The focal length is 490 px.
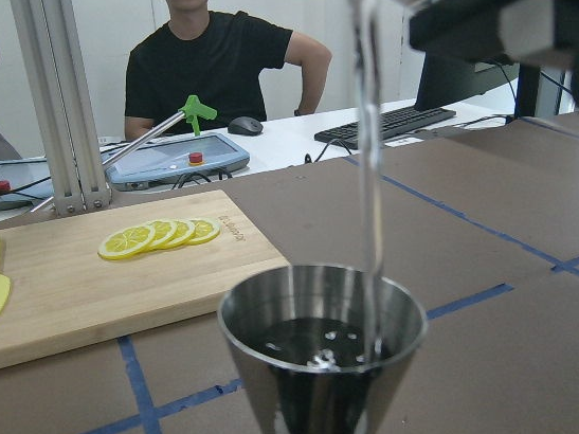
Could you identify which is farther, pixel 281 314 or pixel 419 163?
pixel 419 163

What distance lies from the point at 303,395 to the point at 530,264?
445mm

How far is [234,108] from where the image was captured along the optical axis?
163.2 cm

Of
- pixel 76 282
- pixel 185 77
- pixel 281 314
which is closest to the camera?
pixel 281 314

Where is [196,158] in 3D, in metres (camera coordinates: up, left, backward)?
(0.122, 0.193, -1.015)

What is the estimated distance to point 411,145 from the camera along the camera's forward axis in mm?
849

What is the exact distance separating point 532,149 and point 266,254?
550 mm

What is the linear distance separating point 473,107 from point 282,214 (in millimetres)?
1097

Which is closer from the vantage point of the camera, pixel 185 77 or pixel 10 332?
pixel 10 332

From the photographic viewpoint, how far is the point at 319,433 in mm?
110

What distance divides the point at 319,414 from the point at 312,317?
0.041 m

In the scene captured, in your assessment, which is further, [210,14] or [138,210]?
[210,14]

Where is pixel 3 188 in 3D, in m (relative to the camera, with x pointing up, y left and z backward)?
(0.052, 0.530, -0.896)

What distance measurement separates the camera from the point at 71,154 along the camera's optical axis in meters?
0.588

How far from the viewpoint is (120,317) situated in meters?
0.391

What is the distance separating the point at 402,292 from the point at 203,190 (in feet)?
1.903

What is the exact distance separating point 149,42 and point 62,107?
1108 mm

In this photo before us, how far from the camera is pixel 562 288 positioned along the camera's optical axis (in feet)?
1.456

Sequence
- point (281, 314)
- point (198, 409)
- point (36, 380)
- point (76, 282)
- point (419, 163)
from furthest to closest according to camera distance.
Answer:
point (419, 163) → point (76, 282) → point (36, 380) → point (198, 409) → point (281, 314)

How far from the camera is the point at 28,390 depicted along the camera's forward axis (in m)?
0.344

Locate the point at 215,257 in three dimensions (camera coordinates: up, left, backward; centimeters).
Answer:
(-3.9, 7.2, -47.5)

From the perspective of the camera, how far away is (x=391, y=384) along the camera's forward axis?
108mm

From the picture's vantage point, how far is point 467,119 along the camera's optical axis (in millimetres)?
1371
